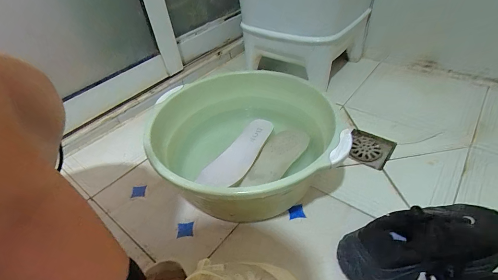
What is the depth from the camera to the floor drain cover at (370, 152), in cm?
65.1
